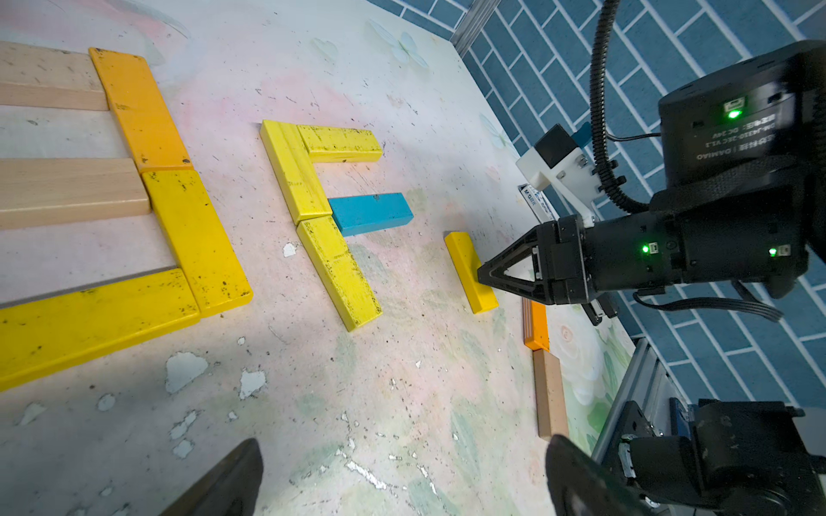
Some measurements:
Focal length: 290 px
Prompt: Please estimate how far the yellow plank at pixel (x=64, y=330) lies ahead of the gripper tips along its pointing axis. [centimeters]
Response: 4.4 cm

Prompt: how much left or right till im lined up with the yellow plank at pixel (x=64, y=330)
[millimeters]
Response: 154 mm left

